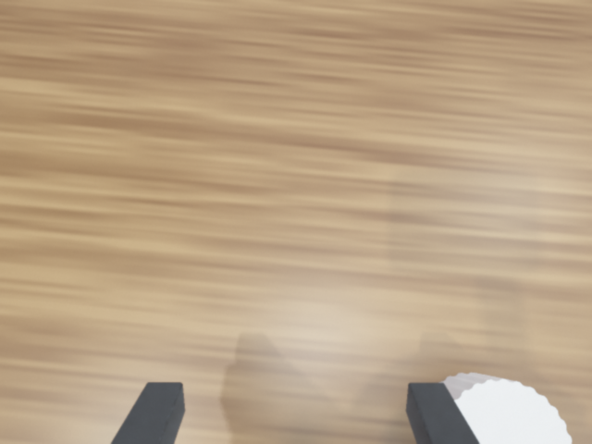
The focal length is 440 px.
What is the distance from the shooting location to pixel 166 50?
0.621ft

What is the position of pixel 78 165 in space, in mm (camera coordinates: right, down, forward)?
(-88, -23, 176)

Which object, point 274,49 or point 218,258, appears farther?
point 274,49

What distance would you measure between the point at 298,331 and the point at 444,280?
0.193 feet

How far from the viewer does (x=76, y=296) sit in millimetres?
163

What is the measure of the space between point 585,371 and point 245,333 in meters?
0.125

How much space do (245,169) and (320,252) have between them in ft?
0.148

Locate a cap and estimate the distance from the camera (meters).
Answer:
(506, 411), 0.132 meters

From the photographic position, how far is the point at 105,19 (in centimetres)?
19.3

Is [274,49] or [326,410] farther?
[274,49]

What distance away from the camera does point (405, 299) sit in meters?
0.164

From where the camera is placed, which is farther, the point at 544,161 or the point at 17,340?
the point at 544,161

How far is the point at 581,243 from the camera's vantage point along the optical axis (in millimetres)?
170

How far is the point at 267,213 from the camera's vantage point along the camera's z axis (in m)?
0.172

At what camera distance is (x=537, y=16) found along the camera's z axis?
196mm

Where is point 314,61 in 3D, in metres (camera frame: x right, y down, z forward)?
(0.008, -0.070, 0.189)

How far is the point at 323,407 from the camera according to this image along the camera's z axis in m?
0.154

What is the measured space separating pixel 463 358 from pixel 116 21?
0.200 meters
